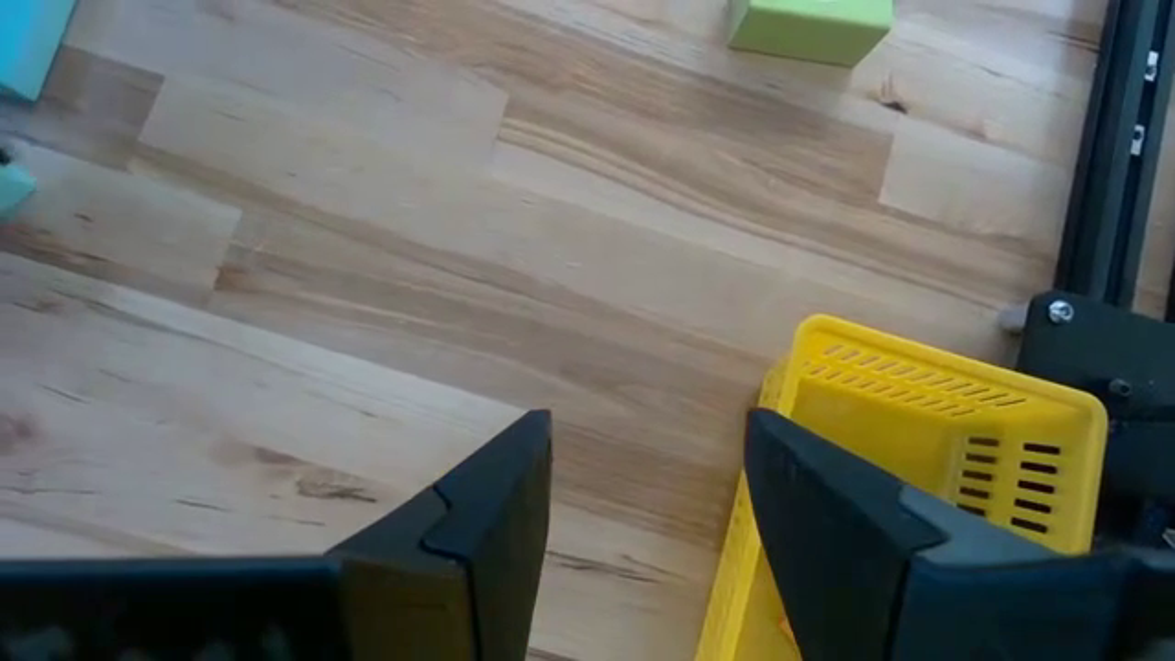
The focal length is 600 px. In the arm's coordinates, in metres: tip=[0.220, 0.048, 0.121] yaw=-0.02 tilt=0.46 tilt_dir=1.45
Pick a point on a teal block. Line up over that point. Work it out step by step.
Teal block: pixel (22, 83)
Spot straight below the gripper: (608, 408)
Offset right in the picture ≈ -0.235 m
Offset up in the picture ≈ 0.128 m
Picture right, in the arm's axes = (cos(yaw), sin(yaw)) = (cos(-0.02), sin(-0.02)) = (1.000, -0.020)
Picture up, in the arm's axes = (-sin(yaw), cos(yaw)) = (0.020, 1.000)
Move = offset right * picture right + offset up * picture up = -0.235 * (1.000, -0.020) + 0.128 * (0.020, 1.000) = (-0.232, 0.133) m
Target = tip + move = (0.220, 0.048) + (-0.232, 0.133) = (-0.012, 0.181) m
Distance to move = sqrt((-0.232)^2 + 0.133^2) = 0.267 m
Lined up already (within 0.02 m)? 0.267 >= 0.02, so no
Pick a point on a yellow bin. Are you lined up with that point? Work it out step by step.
Yellow bin: pixel (988, 434)
Spot straight below the gripper: (608, 408)
Offset right in the picture ≈ 0.154 m
Offset up in the picture ≈ -0.011 m
Picture right, in the arm's axes = (cos(yaw), sin(yaw)) = (cos(-0.02), sin(-0.02)) = (1.000, -0.020)
Picture up, in the arm's axes = (-sin(yaw), cos(yaw)) = (0.020, 1.000)
Move = offset right * picture right + offset up * picture up = 0.154 * (1.000, -0.020) + (-0.011) * (0.020, 1.000) = (0.154, -0.014) m
Target = tip + move = (0.220, 0.048) + (0.154, -0.014) = (0.374, 0.034) m
Distance to move = sqrt(0.154^2 + (-0.014)^2) = 0.155 m
Lined up (within 0.02 m)? 0.155 >= 0.02, so no
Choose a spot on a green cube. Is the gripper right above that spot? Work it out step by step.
Green cube: pixel (821, 30)
Spot straight below the gripper: (608, 408)
Offset right in the picture ≈ 0.090 m
Offset up in the picture ≈ 0.160 m
Picture right, in the arm's axes = (cos(yaw), sin(yaw)) = (cos(-0.02), sin(-0.02)) = (1.000, -0.020)
Picture up, in the arm's axes = (-sin(yaw), cos(yaw)) = (0.020, 1.000)
Move = offset right * picture right + offset up * picture up = 0.090 * (1.000, -0.020) + 0.160 * (0.020, 1.000) = (0.093, 0.158) m
Target = tip + move = (0.220, 0.048) + (0.093, 0.158) = (0.313, 0.206) m
Distance to move = sqrt(0.093^2 + 0.158^2) = 0.183 m
Lined up (within 0.02 m)? 0.183 >= 0.02, so no
